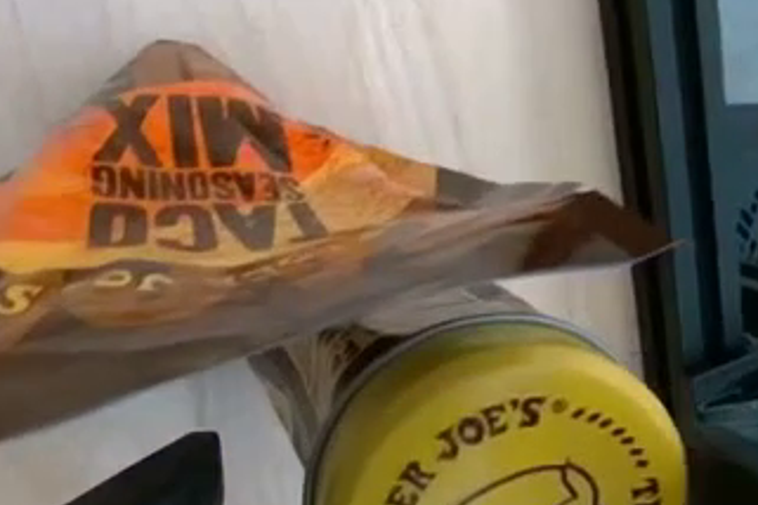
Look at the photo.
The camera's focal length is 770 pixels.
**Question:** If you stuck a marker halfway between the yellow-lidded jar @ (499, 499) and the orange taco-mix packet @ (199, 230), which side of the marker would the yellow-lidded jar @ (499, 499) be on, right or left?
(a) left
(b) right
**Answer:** (b)

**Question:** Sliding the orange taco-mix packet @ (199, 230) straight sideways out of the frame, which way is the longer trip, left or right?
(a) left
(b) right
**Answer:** (b)

